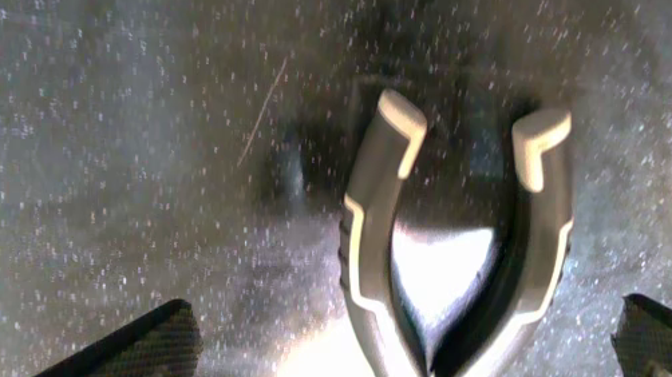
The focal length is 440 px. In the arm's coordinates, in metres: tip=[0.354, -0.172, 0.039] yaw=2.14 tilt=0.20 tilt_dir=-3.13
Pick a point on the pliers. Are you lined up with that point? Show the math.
Pliers: at (375, 237)
Spot straight below the gripper: (395, 294)
Error right in the picture ≈ -0.005 m
Error up in the picture ≈ 0.016 m
Picture right, in the arm's axes = (cos(yaw), sin(yaw)) = (cos(2.14), sin(2.14)) = (-0.539, 0.842)
Picture up, in the arm's axes = (-sin(yaw), cos(yaw)) = (-0.842, -0.539)
Move = error right · picture right + error up · picture up = -0.005 · (-0.539, 0.842) + 0.016 · (-0.842, -0.539) = (-0.011, -0.013) m
New position = tip + move = (0.354, -0.172) + (-0.011, -0.013) = (0.343, -0.185) m
Distance to move = √((-0.011)² + (-0.013)²) = 0.017 m
Lined up (within 0.02 m)? 0.017 < 0.02, so yes
